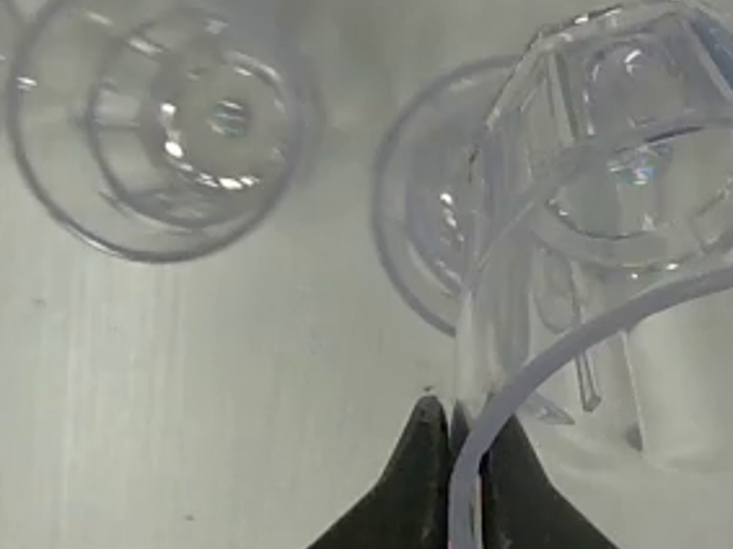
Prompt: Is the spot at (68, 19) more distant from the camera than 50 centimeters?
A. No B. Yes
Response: A. No

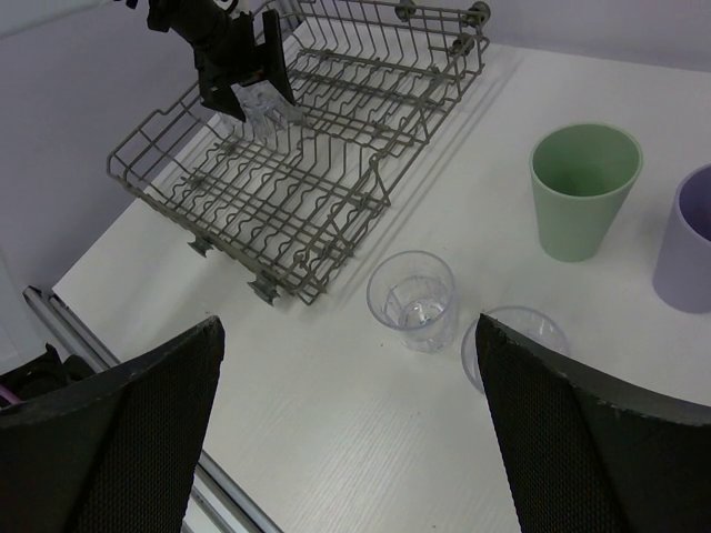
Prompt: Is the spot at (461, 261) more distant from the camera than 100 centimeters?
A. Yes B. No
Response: B. No

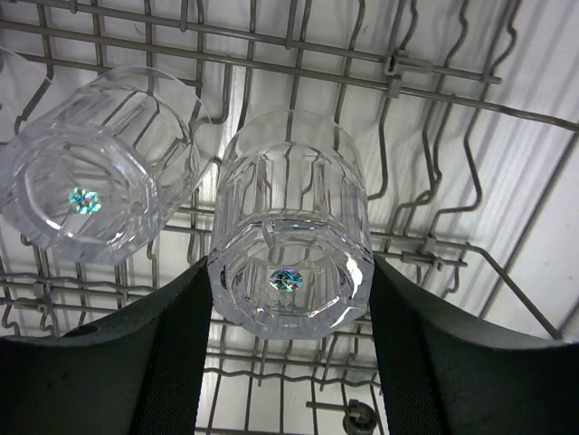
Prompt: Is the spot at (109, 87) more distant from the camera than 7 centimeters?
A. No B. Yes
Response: B. Yes

